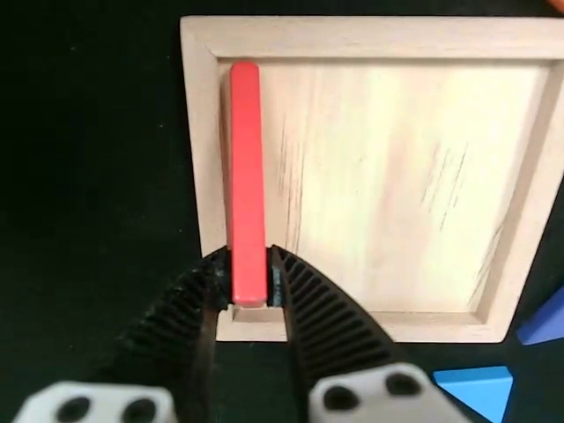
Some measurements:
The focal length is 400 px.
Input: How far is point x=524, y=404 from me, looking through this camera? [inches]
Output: 8.2
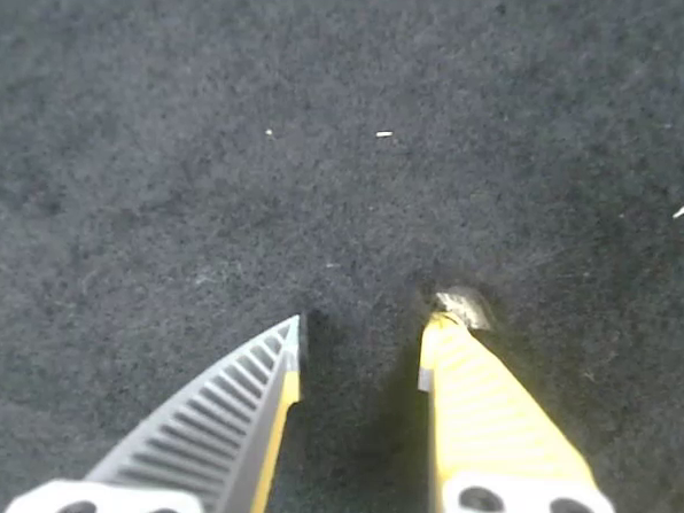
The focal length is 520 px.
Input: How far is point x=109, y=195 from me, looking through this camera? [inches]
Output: 4.4
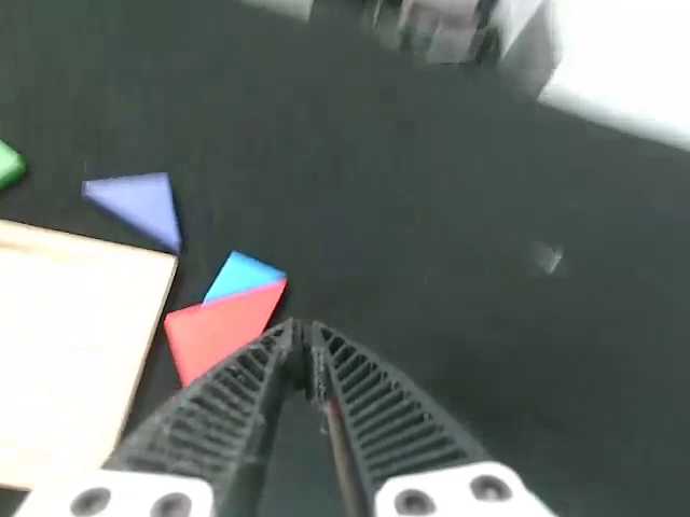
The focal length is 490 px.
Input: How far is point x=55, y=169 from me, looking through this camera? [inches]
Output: 11.1
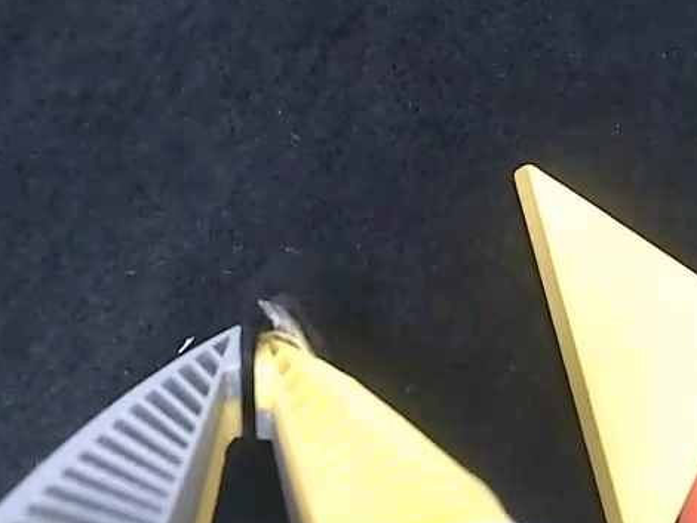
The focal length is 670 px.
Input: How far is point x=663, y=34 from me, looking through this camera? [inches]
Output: 7.0
